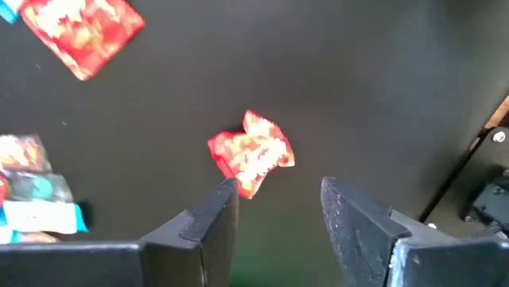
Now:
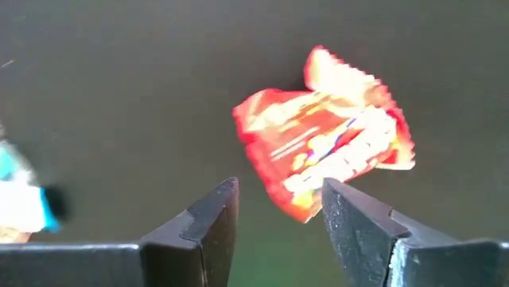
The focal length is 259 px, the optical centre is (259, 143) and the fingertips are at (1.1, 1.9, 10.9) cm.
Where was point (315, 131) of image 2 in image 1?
[248, 151]
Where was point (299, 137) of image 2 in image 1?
[241, 154]
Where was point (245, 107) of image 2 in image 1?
[214, 141]
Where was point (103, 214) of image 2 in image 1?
[121, 216]
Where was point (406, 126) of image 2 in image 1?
[289, 145]
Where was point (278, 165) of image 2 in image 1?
[234, 167]
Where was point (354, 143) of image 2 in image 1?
[266, 155]
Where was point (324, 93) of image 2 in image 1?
[252, 133]
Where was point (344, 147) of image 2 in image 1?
[262, 158]
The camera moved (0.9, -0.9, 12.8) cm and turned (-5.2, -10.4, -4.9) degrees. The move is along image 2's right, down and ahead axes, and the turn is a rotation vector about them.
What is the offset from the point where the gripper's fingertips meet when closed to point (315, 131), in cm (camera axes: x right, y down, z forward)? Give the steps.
Match in image 1: (248, 151)
Lens distortion: small, but the shift is too small to rely on once the turn is undone
Estimated depth ≈ 11.3 cm
Right of the camera = (x − centre x) × depth ÷ focal length = (315 − 259) × 11.3 ÷ 259 = 2.4 cm
Down from the camera = (y − centre y) × depth ÷ focal length = (131 − 143) × 11.3 ÷ 259 = -0.5 cm
From the fingertips = (right, down, depth) − fingertips = (2.4, -0.5, 11.3) − (1.1, 1.9, 10.9) = (1.3, -2.4, 0.4) cm
Would the fingertips close on that exact spot? no
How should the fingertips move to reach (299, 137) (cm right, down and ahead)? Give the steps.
Match in image 1: (241, 154)
Lens distortion: small, but the shift is too small to rely on once the turn is undone
Estimated depth ≈ 11.4 cm
Right of the camera = (x − centre x) × depth ÷ focal length = (299 − 259) × 11.4 ÷ 259 = 1.8 cm
Down from the camera = (y − centre y) × depth ÷ focal length = (137 − 143) × 11.4 ÷ 259 = -0.3 cm
From the fingertips = (right, down, depth) − fingertips = (1.8, -0.3, 11.4) − (1.1, 1.9, 10.9) = (0.7, -2.2, 0.5) cm
Would the fingertips close on that exact spot? no
